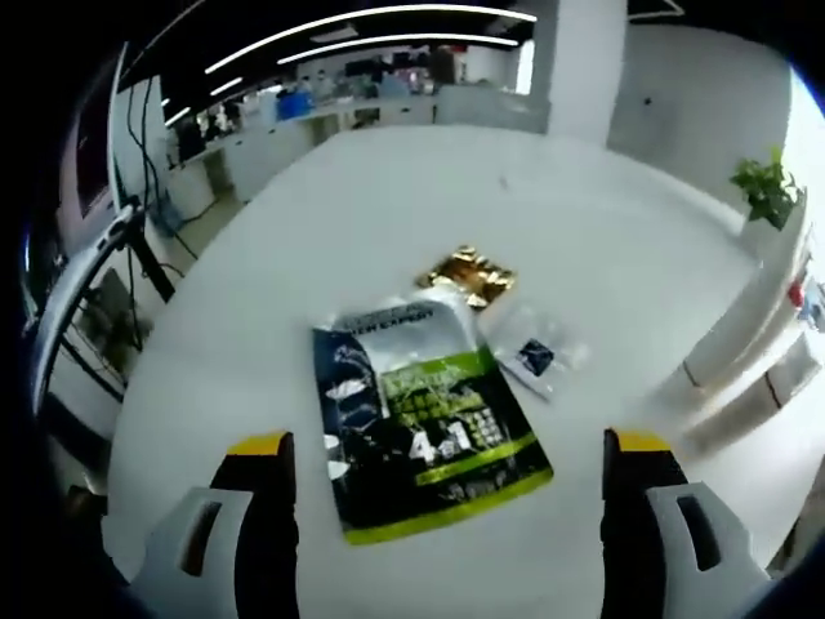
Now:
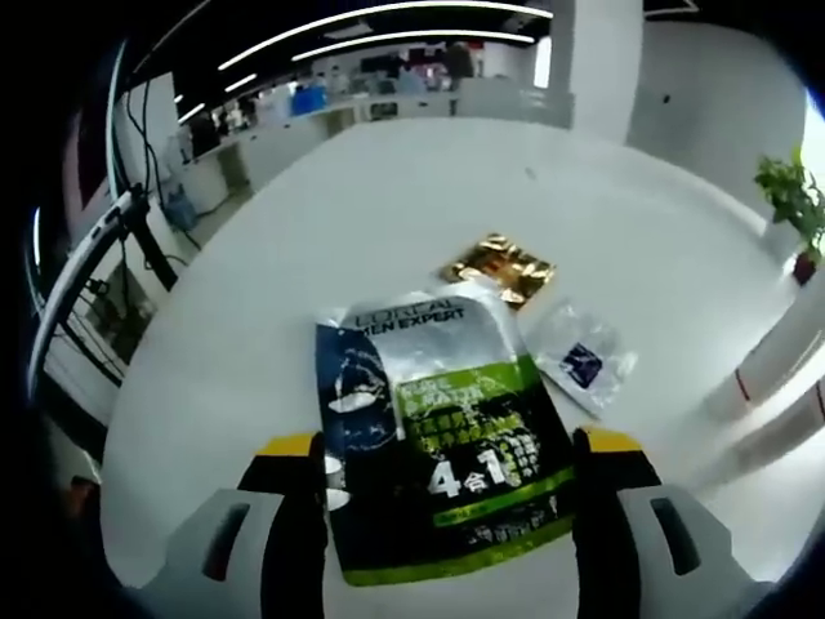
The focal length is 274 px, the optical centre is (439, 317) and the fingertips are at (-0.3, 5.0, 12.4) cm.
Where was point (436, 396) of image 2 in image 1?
[413, 381]
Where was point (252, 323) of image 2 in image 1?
[251, 327]
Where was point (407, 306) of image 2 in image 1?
[387, 310]
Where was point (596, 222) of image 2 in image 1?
[561, 229]
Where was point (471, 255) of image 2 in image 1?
[443, 265]
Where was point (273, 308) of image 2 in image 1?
[270, 314]
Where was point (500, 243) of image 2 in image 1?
[469, 254]
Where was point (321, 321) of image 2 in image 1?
[315, 326]
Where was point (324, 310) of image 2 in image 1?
[314, 312]
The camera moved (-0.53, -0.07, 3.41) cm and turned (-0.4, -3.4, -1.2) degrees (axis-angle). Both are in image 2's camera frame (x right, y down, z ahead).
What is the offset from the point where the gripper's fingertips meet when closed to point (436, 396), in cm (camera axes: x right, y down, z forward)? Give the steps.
Match in image 1: (413, 381)
Lens distortion: small
With the camera's turn undone = (413, 381) rotated by (0.4, 3.4, 1.2) degrees = (428, 378)
Shift in y = 378 - 396 = -18 px
Pixels from centre = 378 - 317 = 61 px
Depth = (focal length * move down - pixels from centre * move ahead) / shift = (274 * (-0.07) - 61 * 3.41) / (-18) = (-19.18 - 208.01) / (-18) = -227.19 / (-18) = 12.6 cm
Right of the camera = (x - centre x) * depth / focal length = (436 - 439) * 12.6 / 274 = -0.1 cm
Down from the camera = (y - centre y) * depth / focal length = (396 - 317) * 12.6 / 274 = 3.6 cm
Offset = (right, down, depth) - fingertips = (-0.1, 3.6, 12.6) - (-0.3, 5.0, 12.4) = (0.2, -1.4, 0.2) cm
Is that point where the fingertips would close? maybe
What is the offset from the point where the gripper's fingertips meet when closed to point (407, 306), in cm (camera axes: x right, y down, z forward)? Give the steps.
Match in image 1: (387, 310)
Lens distortion: small
With the camera's turn undone = (387, 310) rotated by (0.4, 3.4, 1.2) degrees = (404, 307)
Shift in x = 404 - 407 = -3 px, too small to triangulate
Depth: about 17.0 cm
Right of the camera = (x - centre x) * depth / focal length = (407 - 439) * 17.0 / 274 = -2.0 cm
Down from the camera = (y - centre y) * depth / focal length = (306 - 317) * 17.0 / 274 = -0.7 cm
Offset = (right, down, depth) - fingertips = (-2.0, -0.7, 17.0) - (-0.3, 5.0, 12.4) = (-1.7, -5.7, 4.6) cm
Is that point where the fingertips would close? no
